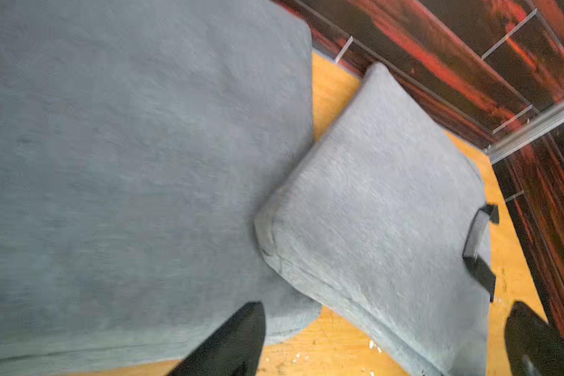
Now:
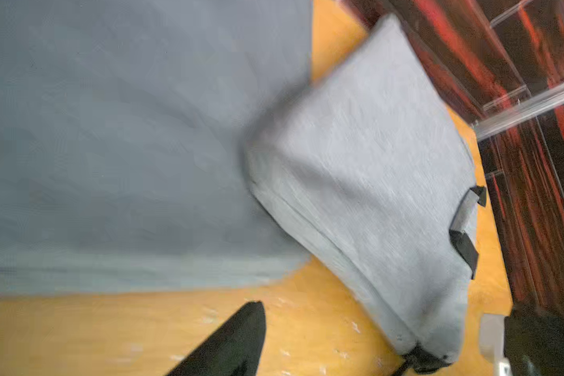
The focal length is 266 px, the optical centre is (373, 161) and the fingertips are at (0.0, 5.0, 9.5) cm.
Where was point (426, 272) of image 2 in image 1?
[441, 304]
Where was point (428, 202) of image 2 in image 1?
[436, 233]
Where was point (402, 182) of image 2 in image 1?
[405, 219]
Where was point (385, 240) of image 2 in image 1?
[394, 279]
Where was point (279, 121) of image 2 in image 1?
[279, 190]
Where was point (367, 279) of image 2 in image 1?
[380, 321]
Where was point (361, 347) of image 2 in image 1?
out of view
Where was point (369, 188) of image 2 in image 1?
[371, 232]
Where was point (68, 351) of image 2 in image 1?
out of view
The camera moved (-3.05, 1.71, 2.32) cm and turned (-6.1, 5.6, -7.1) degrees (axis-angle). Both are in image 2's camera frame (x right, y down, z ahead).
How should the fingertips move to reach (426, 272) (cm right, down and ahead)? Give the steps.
Match in image 1: (441, 304)
Lens distortion: small
With the camera's turn undone = (441, 304) rotated by (6.1, -5.6, 7.1) degrees = (396, 273)
Disparity in x = 396 - 426 = -30 px
Pixels from centre = 396 - 373 = 23 px
Depth = (focal length × move right - pixels from centre × move ahead) / disparity = (266 × (-3.05) - 23 × 2.32) / (-30) = (-811.3 - 53.36) / (-30) = -864.66 / (-30) = 28.8 cm
Right of the camera ≈ 5.7 cm
Down from the camera ≈ 11.3 cm
Offset = (right, down, depth) - fingertips = (5.7, 11.3, 28.8) - (0.0, 5.0, 9.5) = (5.7, 6.3, 19.3) cm
Would the fingertips close on that exact spot? no
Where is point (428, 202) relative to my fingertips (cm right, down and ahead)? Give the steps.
Match in image 1: (436, 233)
Lens distortion: small
With the camera's turn undone = (436, 233) rotated by (6.1, -5.6, 7.1) degrees = (401, 208)
Disparity in x = 401 - 428 = -27 px
Pixels from centre = 401 - 373 = 28 px
Depth = (focal length × move right - pixels from centre × move ahead) / disparity = (266 × (-3.05) - 28 × 2.32) / (-27) = (-811.3 - 64.96) / (-27) = -876.26 / (-27) = 32.5 cm
Right of the camera ≈ 6.7 cm
Down from the camera ≈ 4.7 cm
Offset = (right, down, depth) - fingertips = (6.7, 4.7, 32.5) - (0.0, 5.0, 9.5) = (6.7, -0.3, 23.0) cm
Would the fingertips close on that exact spot? no
